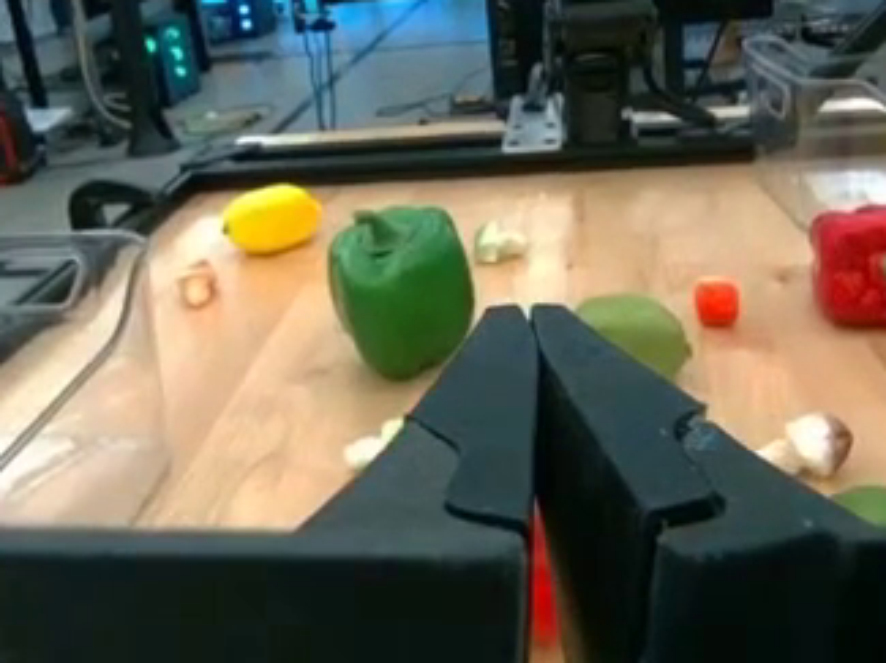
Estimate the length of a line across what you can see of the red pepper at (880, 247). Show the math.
Actual size ≈ 6.3 cm
Opposite edges: (880, 205), (880, 326)
Size in the image = 326 - 205 = 121 px
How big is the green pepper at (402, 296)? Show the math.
Actual size ≈ 8.8 cm
Opposite edges: (402, 208), (402, 377)
Size in the image = 377 - 208 = 169 px
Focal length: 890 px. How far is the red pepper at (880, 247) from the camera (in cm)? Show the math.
Distance = focal length * actual size / size in the image = 890 * 6.3 / 121 = 46.3 cm
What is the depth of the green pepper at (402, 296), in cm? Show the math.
Distance = focal length * actual size / size in the image = 890 * 8.8 / 169 = 46.3 cm
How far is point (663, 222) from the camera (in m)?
0.631
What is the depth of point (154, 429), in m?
0.422
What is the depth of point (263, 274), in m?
0.617
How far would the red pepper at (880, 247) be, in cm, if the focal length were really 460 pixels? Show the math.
Distance = focal length * actual size / size in the image = 460 * 6.3 / 121 = 24.0 cm
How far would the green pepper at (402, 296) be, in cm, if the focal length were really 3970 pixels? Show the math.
Distance = focal length * actual size / size in the image = 3970 * 8.8 / 169 = 206.7 cm
